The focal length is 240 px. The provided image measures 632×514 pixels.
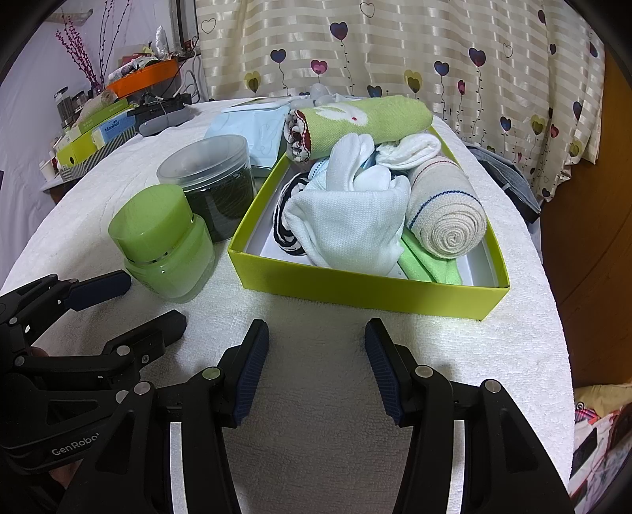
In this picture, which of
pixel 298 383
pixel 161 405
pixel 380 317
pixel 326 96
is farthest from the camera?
pixel 326 96

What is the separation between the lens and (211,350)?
118mm

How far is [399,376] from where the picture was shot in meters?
0.074

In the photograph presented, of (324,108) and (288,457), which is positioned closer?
(288,457)

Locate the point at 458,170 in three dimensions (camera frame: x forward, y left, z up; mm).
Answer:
(124, -90, 59)

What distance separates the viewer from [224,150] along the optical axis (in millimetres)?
153

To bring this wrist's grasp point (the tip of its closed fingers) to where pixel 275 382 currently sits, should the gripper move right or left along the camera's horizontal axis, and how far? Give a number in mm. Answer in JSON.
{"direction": "left", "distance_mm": 20}

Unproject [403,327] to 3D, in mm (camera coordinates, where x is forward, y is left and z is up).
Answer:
(123, -48, -34)

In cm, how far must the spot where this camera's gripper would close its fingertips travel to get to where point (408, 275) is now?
6.2

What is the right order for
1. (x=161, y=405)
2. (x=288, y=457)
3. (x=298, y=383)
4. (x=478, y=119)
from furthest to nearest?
(x=478, y=119), (x=298, y=383), (x=288, y=457), (x=161, y=405)

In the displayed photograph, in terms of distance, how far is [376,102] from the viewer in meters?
0.146

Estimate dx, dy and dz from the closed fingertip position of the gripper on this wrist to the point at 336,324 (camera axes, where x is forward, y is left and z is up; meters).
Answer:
(-0.002, -0.011, 0.005)

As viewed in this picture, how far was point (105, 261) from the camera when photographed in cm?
16.4

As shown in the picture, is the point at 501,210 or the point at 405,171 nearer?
the point at 405,171

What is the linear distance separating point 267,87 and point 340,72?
222 millimetres

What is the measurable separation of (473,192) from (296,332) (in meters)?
0.124

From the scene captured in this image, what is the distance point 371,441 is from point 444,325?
0.075 meters

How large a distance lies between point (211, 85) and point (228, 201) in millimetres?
650

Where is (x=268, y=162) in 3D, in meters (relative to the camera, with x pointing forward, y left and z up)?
(0.182, 0.037, 0.082)

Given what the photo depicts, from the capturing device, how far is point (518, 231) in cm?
17.1

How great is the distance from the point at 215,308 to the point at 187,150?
4.94 inches

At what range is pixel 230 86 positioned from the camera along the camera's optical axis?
547mm

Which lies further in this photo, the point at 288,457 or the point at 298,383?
the point at 298,383

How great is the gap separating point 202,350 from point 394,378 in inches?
3.91

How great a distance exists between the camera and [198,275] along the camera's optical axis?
136 mm

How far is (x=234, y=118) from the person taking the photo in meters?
0.188

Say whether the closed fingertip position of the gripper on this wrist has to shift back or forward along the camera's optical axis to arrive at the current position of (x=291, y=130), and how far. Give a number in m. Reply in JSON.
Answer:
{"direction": "forward", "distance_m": 0.024}
